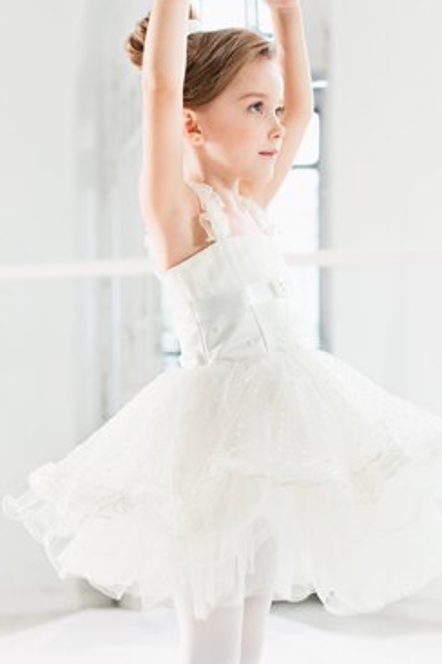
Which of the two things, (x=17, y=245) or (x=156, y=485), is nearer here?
(x=156, y=485)

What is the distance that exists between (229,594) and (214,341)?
282mm

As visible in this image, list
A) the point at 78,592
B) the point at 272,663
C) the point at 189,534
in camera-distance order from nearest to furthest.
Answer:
the point at 189,534 < the point at 272,663 < the point at 78,592

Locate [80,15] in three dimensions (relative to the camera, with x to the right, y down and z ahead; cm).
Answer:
(-43, -98, 454)

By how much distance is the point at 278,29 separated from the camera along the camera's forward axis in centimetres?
176

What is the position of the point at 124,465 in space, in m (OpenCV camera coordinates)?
(-0.10, 0.13, 1.45)

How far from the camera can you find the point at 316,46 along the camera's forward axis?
14.7ft

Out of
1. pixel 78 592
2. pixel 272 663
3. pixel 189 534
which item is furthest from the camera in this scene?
pixel 78 592

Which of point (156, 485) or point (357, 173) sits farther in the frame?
point (357, 173)

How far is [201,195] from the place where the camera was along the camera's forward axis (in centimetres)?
155

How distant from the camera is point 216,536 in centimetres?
138

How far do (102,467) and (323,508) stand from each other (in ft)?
0.77

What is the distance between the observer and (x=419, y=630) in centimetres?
373

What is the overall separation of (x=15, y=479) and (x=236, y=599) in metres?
2.73

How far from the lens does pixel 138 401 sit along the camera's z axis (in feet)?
5.07

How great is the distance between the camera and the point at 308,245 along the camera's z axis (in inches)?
177

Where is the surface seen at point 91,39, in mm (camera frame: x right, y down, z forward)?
(-406, -916, 4592)

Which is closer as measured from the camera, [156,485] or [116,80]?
[156,485]

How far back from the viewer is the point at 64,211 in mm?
4443

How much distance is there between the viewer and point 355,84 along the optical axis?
434 cm

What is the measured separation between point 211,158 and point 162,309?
114 inches

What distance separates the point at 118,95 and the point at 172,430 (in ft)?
10.6

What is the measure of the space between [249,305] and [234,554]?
0.29 m
